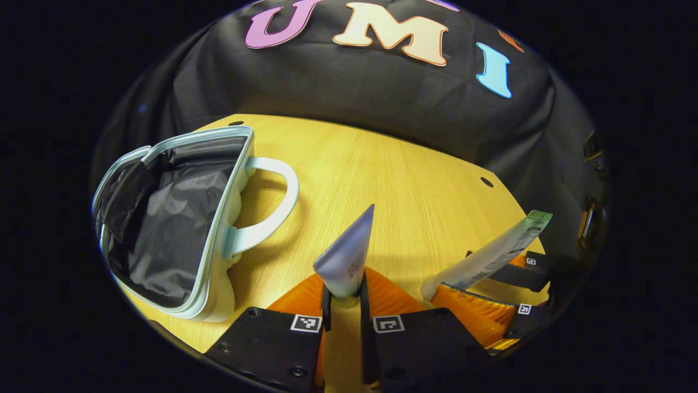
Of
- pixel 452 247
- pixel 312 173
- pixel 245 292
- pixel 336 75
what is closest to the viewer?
pixel 245 292

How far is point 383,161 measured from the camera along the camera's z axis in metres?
0.38

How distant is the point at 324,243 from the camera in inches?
7.74

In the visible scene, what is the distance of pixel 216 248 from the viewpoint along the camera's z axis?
0.10m

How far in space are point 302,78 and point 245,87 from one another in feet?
0.84

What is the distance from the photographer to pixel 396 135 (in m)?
0.53

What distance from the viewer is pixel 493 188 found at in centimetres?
42.3

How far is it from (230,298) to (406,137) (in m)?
0.61

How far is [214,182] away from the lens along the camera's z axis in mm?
214

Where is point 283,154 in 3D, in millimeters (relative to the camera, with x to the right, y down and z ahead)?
(-137, -107, 336)

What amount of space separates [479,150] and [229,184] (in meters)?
0.71

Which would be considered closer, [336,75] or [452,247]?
[452,247]

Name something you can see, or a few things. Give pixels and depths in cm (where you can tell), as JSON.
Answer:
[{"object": "green-topped tube", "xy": [491, 254], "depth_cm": 8.4}, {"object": "small pale tube", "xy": [349, 256]}, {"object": "wooden table", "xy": [414, 186], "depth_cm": 32.7}]

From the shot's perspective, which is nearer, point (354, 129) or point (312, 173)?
point (312, 173)

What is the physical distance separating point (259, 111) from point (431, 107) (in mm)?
615

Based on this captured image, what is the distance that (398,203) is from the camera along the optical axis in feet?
0.91

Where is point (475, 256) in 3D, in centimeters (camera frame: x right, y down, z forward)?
(9.8, 5.1, 10.2)

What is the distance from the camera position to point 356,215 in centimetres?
24.0
